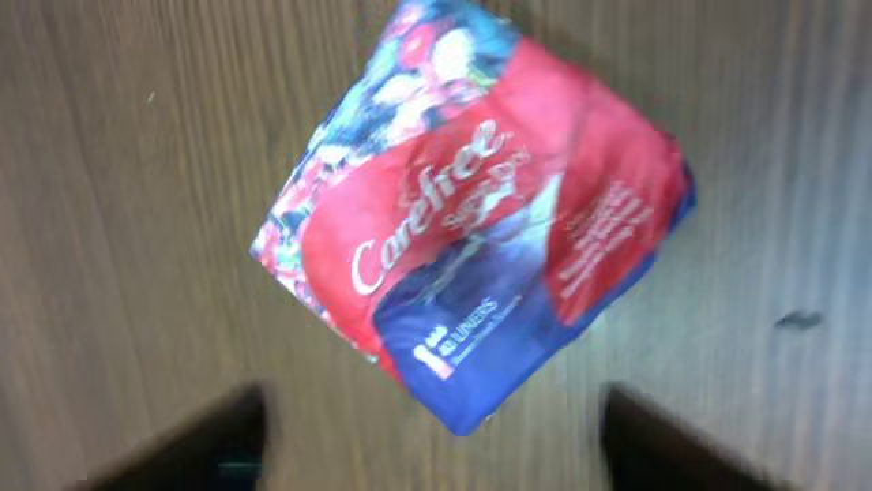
1. What is the projected distance from the fingertips to the packet along the approach direction? Round it.
Approx. 6 centimetres.
2. For the next grasp on the packet, shift left or shift right?
Right.
3. Is it an upward or downward move in the gripper's image to point at the packet?
Up.
